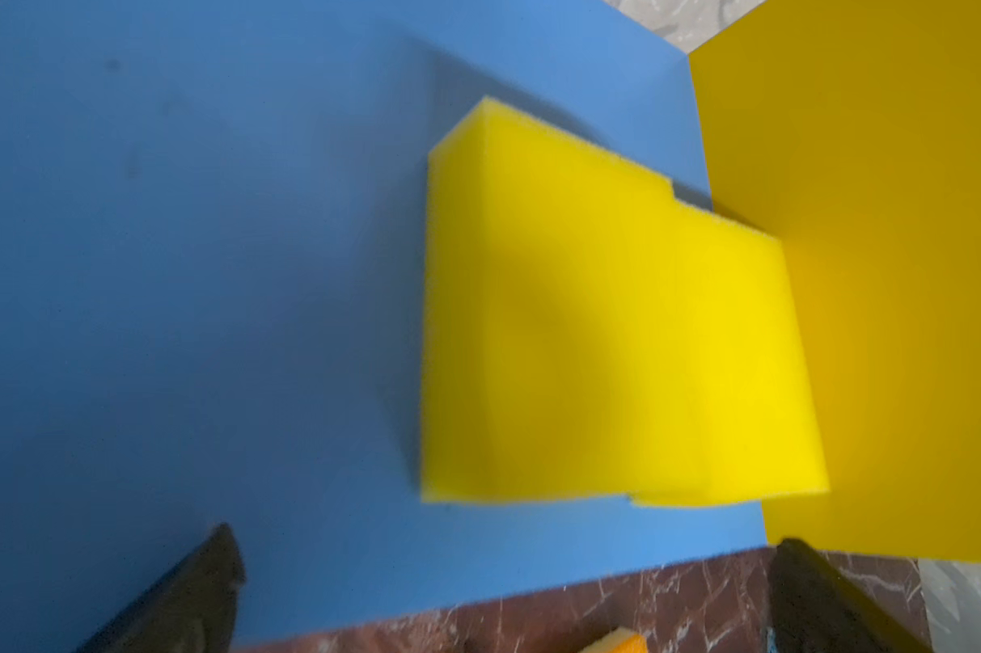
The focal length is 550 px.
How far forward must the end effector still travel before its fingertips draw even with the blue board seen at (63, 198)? 3.5 centimeters along the approach axis.
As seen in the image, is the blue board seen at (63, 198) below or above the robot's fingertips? The blue board seen at (63, 198) appears above the robot's fingertips in the image.
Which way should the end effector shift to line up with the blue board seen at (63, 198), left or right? Easy: left.
